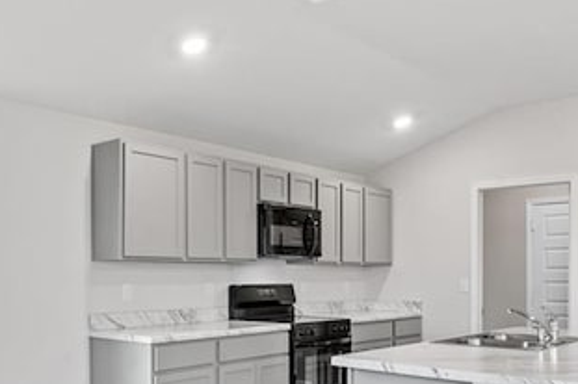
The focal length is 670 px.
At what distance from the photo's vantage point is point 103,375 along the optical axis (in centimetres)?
405

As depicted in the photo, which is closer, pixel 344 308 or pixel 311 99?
pixel 311 99

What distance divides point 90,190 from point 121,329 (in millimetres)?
933

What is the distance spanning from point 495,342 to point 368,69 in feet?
6.62

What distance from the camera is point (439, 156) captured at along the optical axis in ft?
20.6

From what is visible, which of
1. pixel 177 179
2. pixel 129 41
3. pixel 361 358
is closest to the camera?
pixel 361 358

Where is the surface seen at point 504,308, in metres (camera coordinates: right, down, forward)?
(2.22, 1.23, 7.11)

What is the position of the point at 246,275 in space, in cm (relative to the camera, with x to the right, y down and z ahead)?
(-35, 67, 529)

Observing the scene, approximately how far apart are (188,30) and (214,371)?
6.70 feet

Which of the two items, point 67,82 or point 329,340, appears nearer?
point 67,82

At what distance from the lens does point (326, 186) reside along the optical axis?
5770 mm

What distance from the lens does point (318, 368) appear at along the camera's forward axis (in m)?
5.01

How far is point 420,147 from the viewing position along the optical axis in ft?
21.0

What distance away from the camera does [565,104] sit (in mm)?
5622

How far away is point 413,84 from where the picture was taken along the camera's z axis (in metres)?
5.02

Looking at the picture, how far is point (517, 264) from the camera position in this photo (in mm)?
7136

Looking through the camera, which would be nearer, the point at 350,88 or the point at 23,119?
the point at 23,119

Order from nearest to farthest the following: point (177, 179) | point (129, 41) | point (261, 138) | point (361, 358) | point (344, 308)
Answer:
point (361, 358), point (129, 41), point (177, 179), point (261, 138), point (344, 308)

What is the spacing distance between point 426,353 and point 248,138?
2674mm

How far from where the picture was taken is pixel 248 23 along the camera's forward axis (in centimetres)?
366

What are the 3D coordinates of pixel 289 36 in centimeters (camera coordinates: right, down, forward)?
(-1, -87, 393)

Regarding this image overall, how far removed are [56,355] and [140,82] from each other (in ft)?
5.72

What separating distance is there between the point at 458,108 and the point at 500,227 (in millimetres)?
1988
